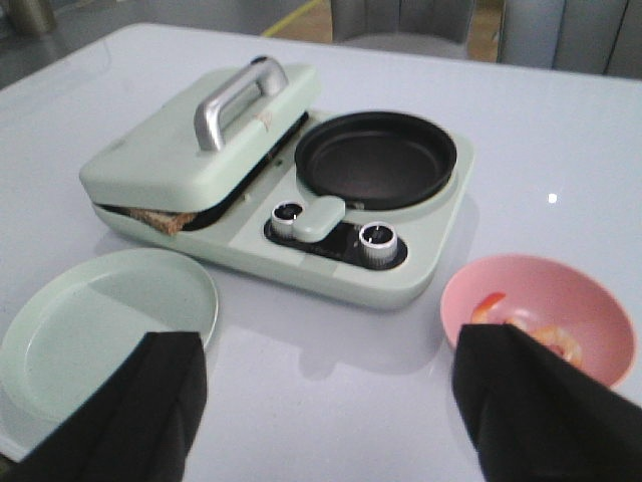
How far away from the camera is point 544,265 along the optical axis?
402 millimetres

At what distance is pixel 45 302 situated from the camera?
1.530ft

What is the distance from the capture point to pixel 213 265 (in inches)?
19.90

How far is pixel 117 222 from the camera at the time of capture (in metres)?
0.496

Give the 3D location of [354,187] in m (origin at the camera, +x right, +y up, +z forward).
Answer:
(0.036, 0.042, 0.491)

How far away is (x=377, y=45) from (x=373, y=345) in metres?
1.428

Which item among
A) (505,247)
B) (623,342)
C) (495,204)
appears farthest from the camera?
(495,204)

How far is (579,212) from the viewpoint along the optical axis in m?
0.526

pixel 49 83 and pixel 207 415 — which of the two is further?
pixel 49 83

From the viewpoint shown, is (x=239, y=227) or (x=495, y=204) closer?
(x=239, y=227)

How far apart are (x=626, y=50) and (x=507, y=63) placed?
0.830 feet

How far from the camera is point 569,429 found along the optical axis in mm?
74

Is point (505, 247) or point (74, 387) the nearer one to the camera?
point (74, 387)

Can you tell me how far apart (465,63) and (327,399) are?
624 millimetres

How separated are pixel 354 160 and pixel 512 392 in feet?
1.505

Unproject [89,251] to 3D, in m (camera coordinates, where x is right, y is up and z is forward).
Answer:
(-0.246, -0.024, 0.535)

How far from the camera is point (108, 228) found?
1.842ft

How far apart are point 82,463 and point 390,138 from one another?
520 mm

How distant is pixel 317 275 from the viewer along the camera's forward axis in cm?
41.4

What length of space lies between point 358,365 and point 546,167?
0.348 metres

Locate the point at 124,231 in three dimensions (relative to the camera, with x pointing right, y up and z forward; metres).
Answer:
(-0.196, -0.002, 0.503)

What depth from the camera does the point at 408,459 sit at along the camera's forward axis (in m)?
0.353

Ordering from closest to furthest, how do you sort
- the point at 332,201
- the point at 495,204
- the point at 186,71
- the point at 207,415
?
the point at 207,415
the point at 332,201
the point at 495,204
the point at 186,71
